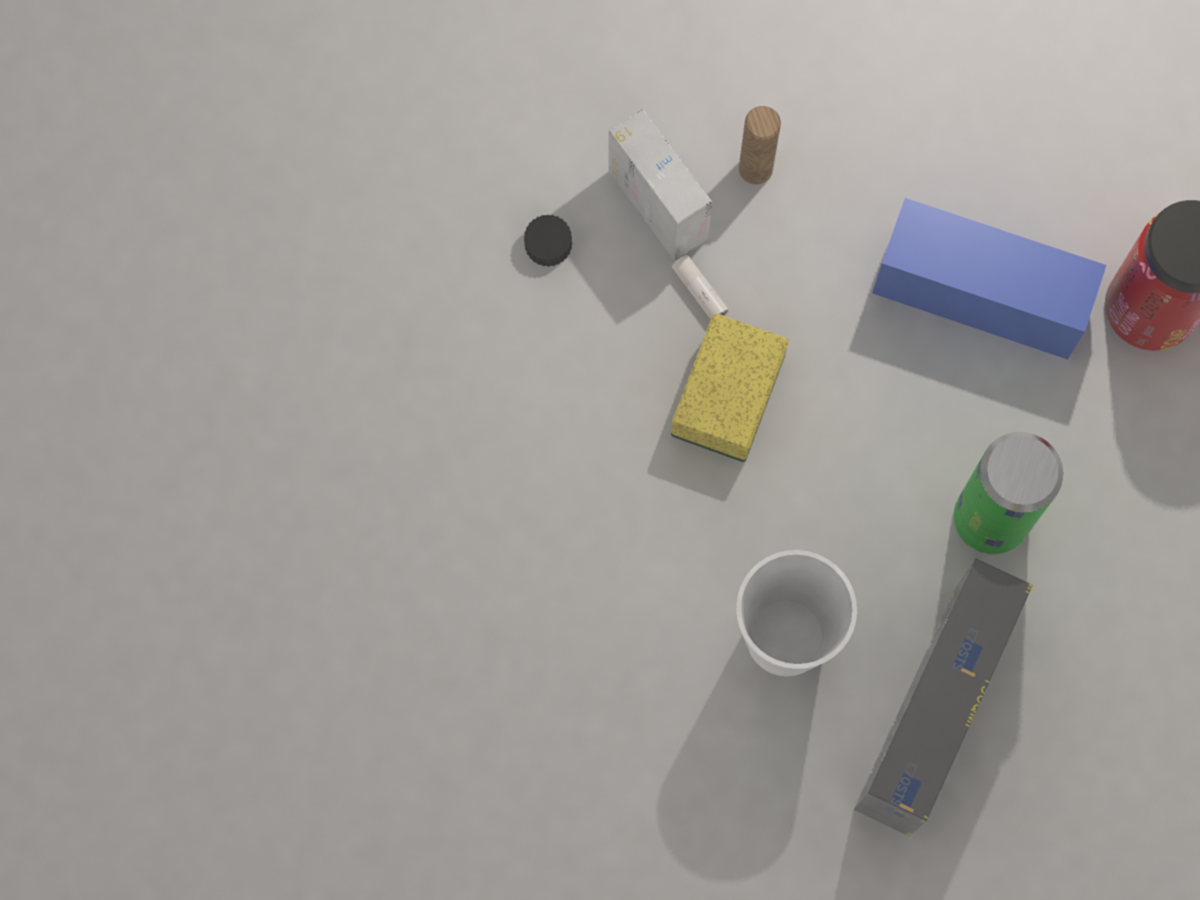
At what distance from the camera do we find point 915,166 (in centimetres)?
172.6

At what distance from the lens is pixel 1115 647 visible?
163.5 cm

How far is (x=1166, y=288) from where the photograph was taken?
62.00 inches

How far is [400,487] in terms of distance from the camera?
1667 millimetres

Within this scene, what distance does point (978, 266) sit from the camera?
1.638 metres

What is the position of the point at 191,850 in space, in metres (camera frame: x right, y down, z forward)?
(-0.273, 0.267, 1.604)

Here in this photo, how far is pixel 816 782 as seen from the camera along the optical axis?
1.613 meters

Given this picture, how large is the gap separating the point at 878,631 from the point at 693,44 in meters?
0.451

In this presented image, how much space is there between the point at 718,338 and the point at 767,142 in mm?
138

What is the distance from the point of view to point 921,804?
151.4cm

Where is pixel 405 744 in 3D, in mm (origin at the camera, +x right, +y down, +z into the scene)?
(-131, 199, 1621)

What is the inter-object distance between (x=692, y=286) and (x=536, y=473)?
6.78 inches

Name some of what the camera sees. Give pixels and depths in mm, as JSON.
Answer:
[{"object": "cap", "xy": [548, 240], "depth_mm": 1697}, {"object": "can", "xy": [1008, 492], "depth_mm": 1526}]

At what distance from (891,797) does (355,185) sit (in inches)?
22.97

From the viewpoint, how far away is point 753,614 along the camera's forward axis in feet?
5.324
